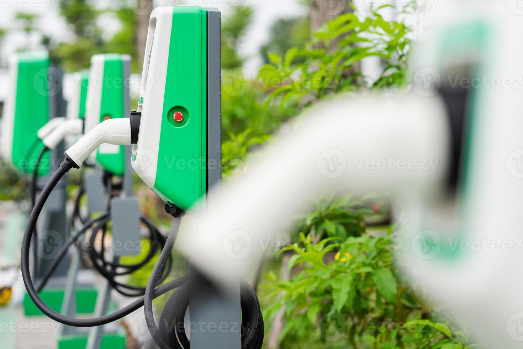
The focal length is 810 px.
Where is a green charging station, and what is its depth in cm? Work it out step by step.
Location: (174, 106)
Edges: (171, 203), (180, 5)
Apparent span = √((180 − 171)² + (203 − 5)²) = 198 px
Actual span ≈ 40.1 cm
Depth = focal length × actual span / apparent span = 810 × 40.1 / 198 = 164.0 cm
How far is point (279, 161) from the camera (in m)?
1.564
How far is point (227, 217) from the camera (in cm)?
159.9
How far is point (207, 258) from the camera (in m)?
1.652
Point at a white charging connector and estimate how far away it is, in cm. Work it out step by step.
Location: (101, 137)
Edges: (67, 156), (130, 123)
Apparent span = √((130 − 67)² + (156 − 123)²) = 71 px
Actual span ≈ 15.1 cm
Depth = focal length × actual span / apparent span = 810 × 15.1 / 71 = 172.3 cm
